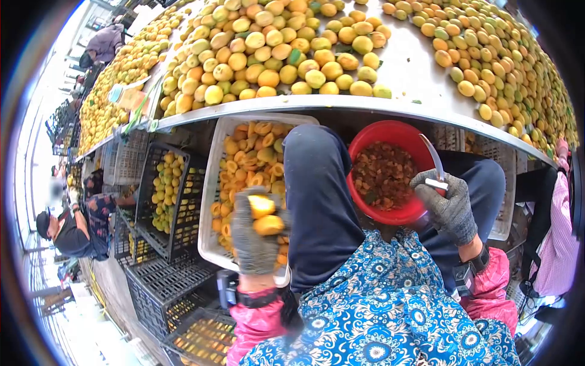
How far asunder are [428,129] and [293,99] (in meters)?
0.68

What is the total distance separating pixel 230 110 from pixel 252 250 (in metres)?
0.30

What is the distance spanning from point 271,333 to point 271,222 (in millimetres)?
209

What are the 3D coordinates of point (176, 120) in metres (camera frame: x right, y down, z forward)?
(-0.338, -0.203, 0.404)

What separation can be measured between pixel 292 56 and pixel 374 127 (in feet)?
1.01

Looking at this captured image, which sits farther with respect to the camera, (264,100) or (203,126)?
(203,126)

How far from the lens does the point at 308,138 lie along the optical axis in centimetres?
30.6

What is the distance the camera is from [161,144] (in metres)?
0.63

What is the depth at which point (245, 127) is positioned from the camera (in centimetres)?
61.1

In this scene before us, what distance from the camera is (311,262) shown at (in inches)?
14.12

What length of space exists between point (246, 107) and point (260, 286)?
347 millimetres

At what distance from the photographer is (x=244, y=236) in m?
0.25

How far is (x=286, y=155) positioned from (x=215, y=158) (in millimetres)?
376

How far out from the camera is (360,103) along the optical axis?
0.33m

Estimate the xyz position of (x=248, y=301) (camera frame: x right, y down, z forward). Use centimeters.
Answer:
(-8.4, 17.4, 26.3)

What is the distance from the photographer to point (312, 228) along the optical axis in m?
0.34

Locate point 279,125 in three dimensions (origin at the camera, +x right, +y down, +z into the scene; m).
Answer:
(-0.061, -0.214, 0.554)

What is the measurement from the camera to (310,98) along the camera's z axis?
0.33 metres

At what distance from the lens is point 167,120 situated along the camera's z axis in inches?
16.35
